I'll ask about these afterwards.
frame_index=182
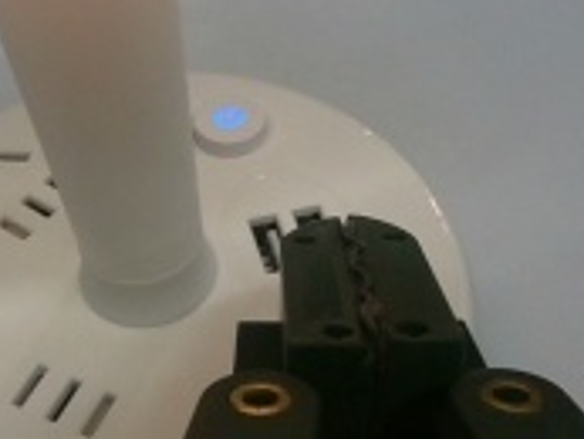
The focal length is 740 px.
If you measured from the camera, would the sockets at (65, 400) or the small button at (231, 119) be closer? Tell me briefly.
The sockets is closest.
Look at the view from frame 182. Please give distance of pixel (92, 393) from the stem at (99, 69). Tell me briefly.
About 5.5 cm, straight-line.
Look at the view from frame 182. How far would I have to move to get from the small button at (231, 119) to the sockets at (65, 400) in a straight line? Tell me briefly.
They're about 6.8 cm apart.
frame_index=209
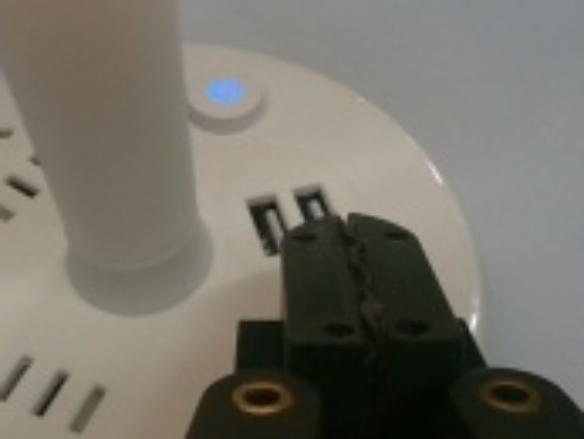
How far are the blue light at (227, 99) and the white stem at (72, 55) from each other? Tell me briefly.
I'd say 6.5 cm.
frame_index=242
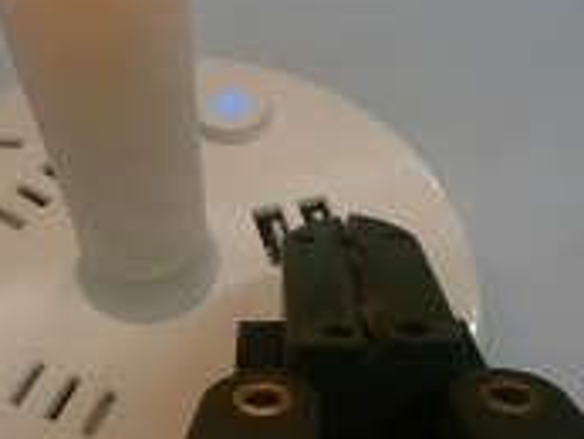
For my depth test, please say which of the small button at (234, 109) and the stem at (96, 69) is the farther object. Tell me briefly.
The more distant is the small button.
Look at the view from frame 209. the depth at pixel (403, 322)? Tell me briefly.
8.0 cm.
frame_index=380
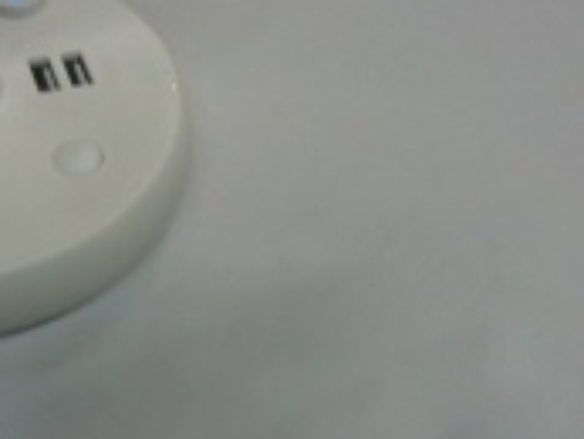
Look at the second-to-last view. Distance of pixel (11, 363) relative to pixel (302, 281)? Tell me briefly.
It's about 5.4 cm.
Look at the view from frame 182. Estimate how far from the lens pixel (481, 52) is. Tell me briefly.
Maybe 22.1 cm.
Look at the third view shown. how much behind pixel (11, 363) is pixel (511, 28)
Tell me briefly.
Pixel (511, 28) is farther by 10.6 cm.
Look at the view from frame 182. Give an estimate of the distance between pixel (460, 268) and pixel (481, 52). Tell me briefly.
They're about 11.0 cm apart.
